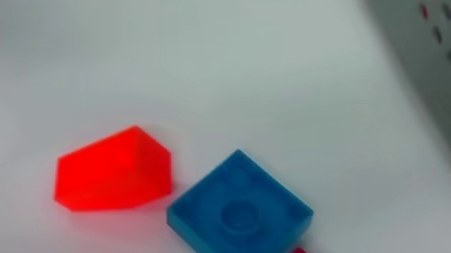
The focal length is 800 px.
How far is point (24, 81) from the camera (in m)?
0.29
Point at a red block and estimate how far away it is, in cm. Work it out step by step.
Location: (123, 170)
Endpoints: (56, 196), (169, 153)
Apparent size = sqrt((169 - 56)^2 + (196 - 153)^2) = 121 px
Real size ≈ 3.7 cm
Depth = focal length * real size / apparent size = 800 * 3.7 / 121 = 24.5 cm
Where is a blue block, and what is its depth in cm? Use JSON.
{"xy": [240, 219], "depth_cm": 24.1}
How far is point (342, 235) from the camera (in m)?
0.25
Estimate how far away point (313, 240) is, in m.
0.25
